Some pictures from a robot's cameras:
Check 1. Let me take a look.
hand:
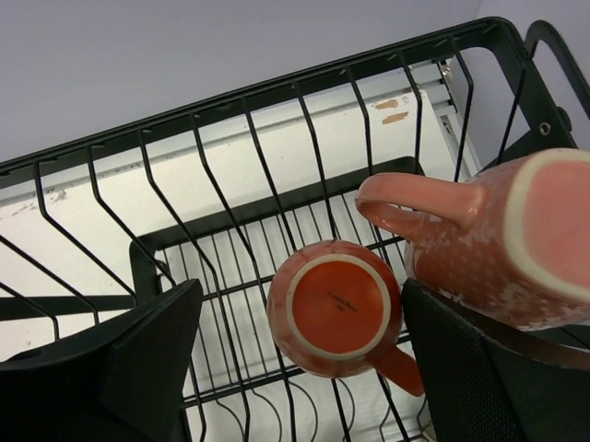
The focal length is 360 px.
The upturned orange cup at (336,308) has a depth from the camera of 129 mm.
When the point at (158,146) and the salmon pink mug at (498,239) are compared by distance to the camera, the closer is the salmon pink mug at (498,239).
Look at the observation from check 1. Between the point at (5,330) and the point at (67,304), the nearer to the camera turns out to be the point at (67,304).
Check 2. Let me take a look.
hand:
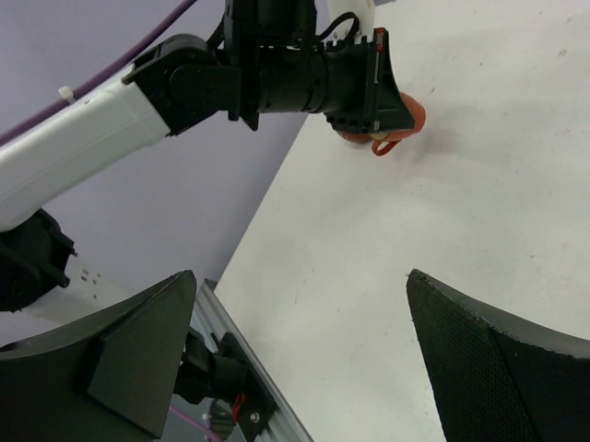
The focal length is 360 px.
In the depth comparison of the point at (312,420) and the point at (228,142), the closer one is the point at (312,420).
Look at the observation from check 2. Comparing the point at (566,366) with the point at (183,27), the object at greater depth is the point at (183,27).
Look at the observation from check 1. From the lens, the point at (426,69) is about 441 mm away.
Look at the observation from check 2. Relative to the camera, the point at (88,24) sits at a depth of 587 mm.
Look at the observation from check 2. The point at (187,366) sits 497 mm from the camera.
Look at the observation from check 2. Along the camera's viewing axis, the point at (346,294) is 499 mm out.
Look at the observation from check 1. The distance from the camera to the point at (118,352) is 80 mm.
